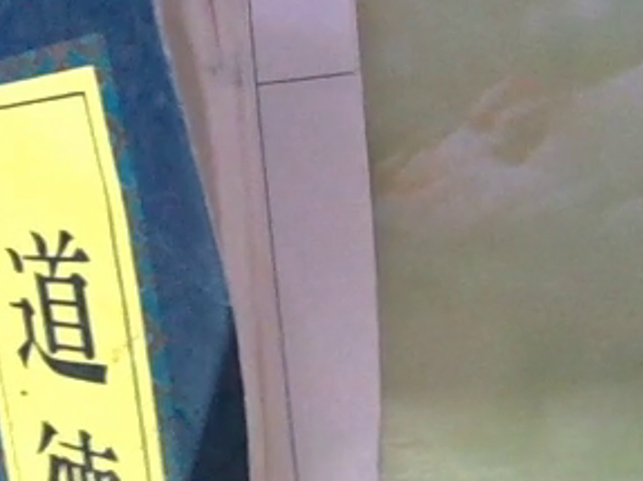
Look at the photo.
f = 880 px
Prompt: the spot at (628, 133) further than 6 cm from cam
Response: yes

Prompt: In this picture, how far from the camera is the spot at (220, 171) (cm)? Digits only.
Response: 9.8

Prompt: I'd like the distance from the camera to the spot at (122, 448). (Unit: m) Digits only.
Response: 0.103

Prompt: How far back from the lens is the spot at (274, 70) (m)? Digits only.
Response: 0.114

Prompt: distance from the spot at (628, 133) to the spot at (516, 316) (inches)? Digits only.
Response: 1.0

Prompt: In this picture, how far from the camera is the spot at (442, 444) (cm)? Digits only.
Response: 12.1

